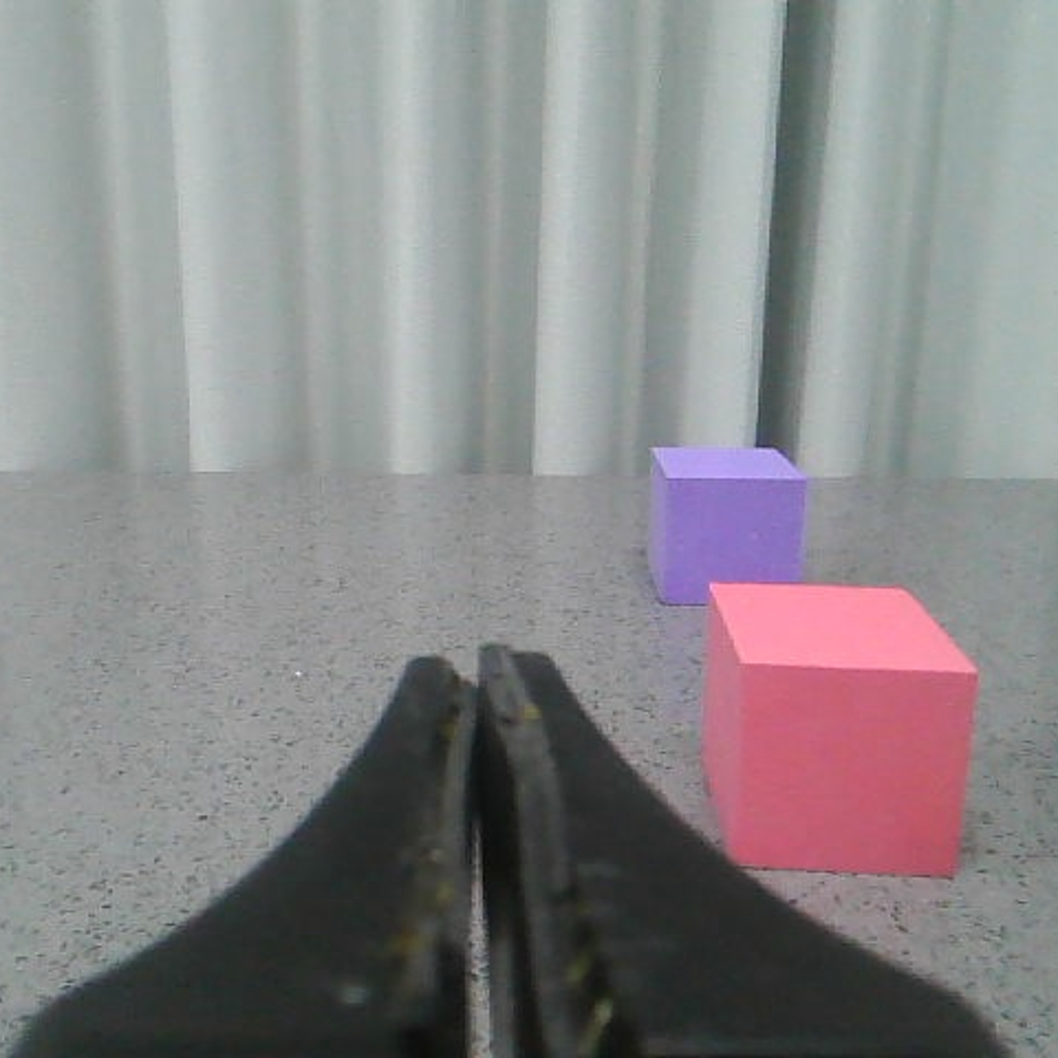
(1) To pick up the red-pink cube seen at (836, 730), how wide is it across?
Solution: 7.8cm.
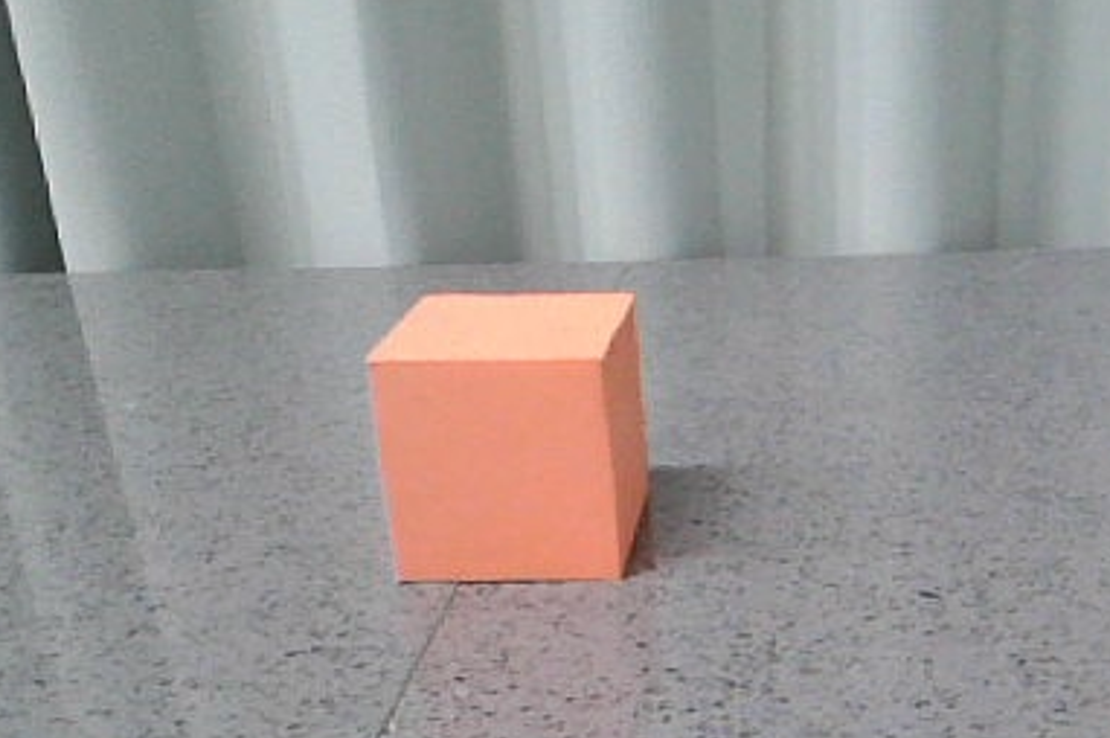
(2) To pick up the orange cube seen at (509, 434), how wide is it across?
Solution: 7.4cm.
